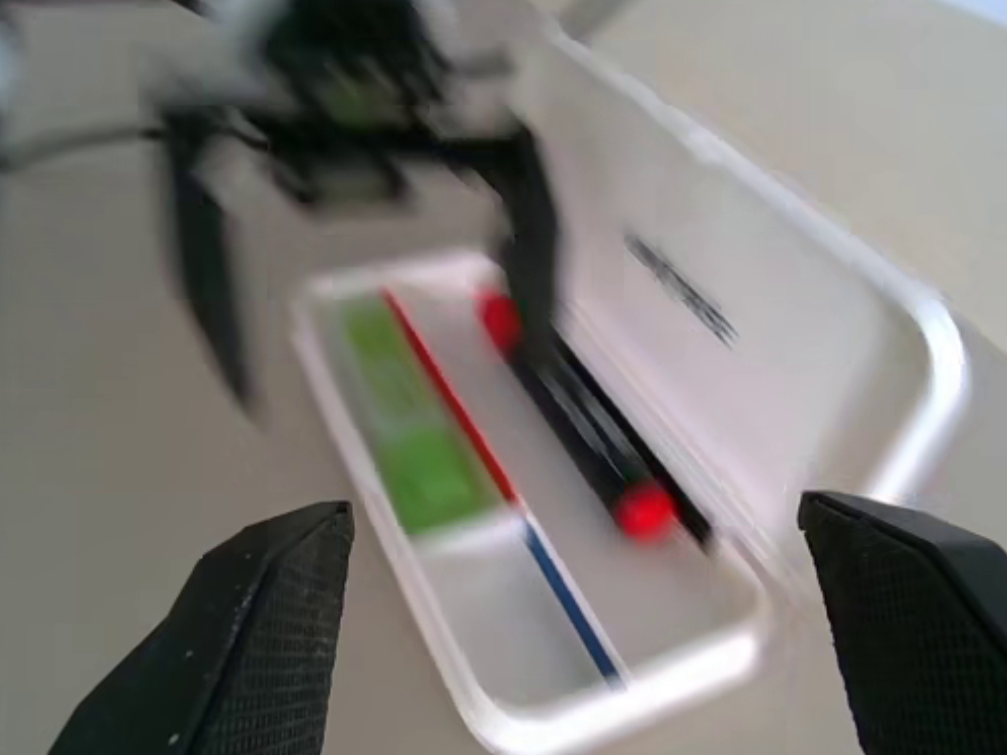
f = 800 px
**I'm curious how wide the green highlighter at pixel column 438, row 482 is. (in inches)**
1.1 in wide.

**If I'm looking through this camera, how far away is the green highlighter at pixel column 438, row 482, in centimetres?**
It's about 25.0 cm away.

